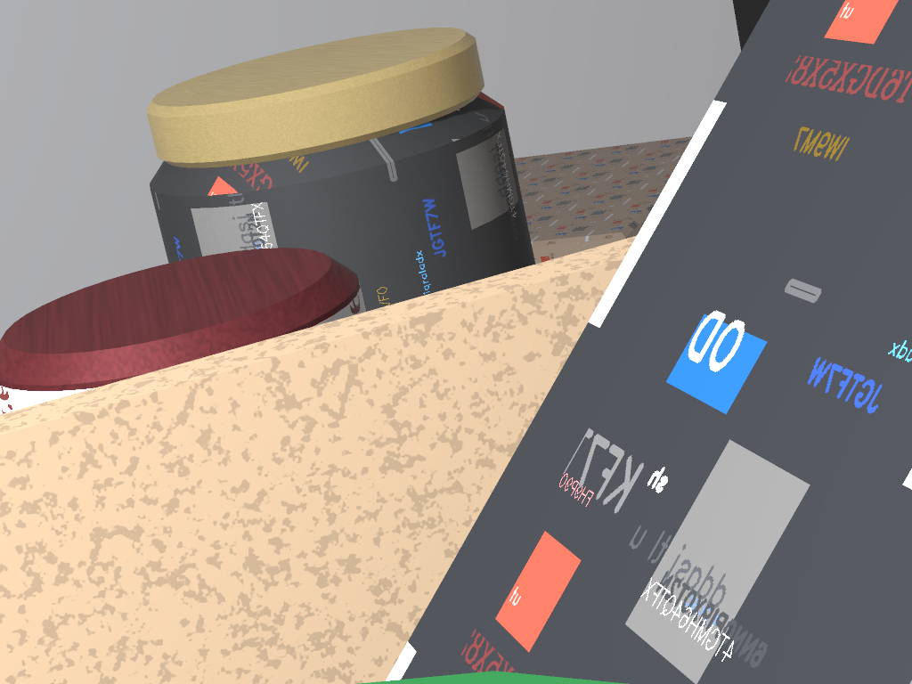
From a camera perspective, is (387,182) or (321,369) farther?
(387,182)

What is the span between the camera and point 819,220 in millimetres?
245

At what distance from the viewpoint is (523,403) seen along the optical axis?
328 mm

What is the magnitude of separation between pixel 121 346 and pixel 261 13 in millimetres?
2738

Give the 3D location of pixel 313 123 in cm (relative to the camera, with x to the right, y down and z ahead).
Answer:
(-3.2, -4.9, 46.5)

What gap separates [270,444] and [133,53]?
269.5 cm

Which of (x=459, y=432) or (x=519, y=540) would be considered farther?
(x=459, y=432)

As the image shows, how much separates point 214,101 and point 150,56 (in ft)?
8.307

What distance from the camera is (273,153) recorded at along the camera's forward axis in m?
0.468

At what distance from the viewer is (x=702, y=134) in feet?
0.931

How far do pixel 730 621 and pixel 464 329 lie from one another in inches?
4.32

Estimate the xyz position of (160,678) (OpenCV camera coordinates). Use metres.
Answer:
(-0.045, 0.052, 0.318)

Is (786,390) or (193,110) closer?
(786,390)

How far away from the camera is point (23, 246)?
2.916 m

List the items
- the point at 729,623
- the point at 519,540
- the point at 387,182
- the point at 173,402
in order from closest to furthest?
1. the point at 729,623
2. the point at 519,540
3. the point at 173,402
4. the point at 387,182

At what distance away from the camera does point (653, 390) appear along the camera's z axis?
26.1 centimetres

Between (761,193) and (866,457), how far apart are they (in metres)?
0.056

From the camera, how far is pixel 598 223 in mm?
1834

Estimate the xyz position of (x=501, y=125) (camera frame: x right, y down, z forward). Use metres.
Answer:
(0.011, -0.052, 0.496)

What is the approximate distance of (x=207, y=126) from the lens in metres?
0.472

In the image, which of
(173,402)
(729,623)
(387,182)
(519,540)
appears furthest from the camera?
(387,182)

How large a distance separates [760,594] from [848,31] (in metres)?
0.080

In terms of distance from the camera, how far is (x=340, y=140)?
0.467 meters
